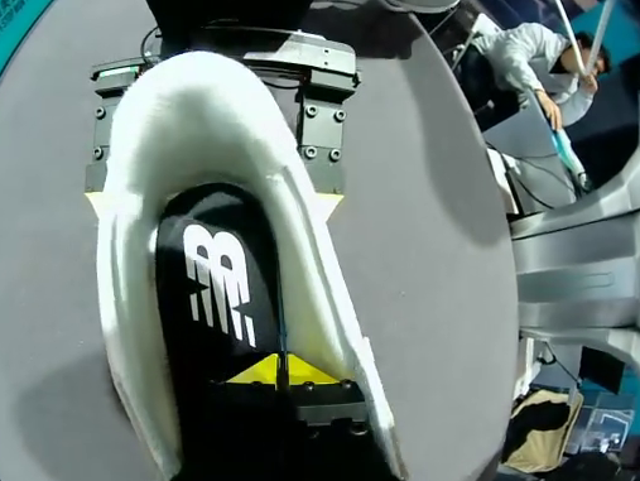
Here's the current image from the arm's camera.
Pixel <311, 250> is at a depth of 8.2cm.
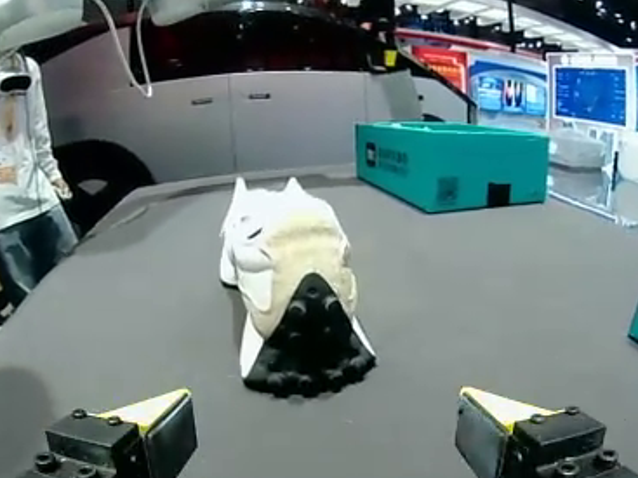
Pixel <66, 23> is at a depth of 39.6cm.
